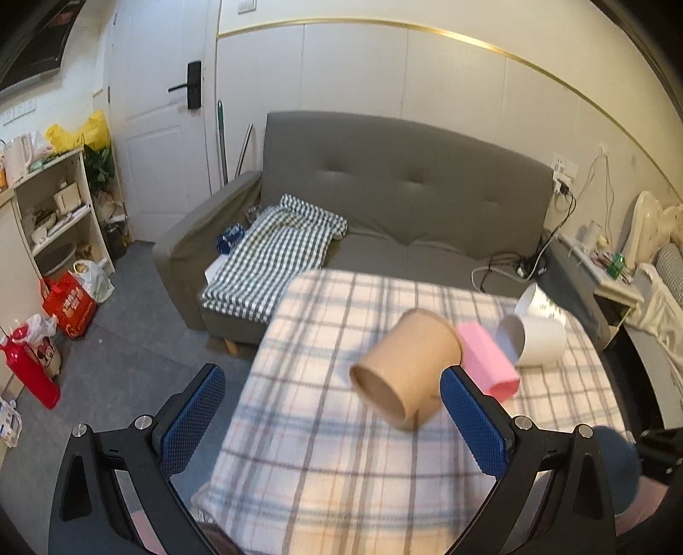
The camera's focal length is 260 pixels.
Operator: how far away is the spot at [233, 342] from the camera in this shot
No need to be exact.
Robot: Approximately 85 cm.
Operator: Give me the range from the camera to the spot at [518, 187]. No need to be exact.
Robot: The spot at [518, 187] sits about 74 cm away.
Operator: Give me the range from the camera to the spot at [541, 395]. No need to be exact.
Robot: 25 cm or so.
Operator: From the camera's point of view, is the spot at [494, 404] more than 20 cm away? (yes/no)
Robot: no
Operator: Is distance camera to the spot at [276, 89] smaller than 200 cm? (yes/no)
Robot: yes
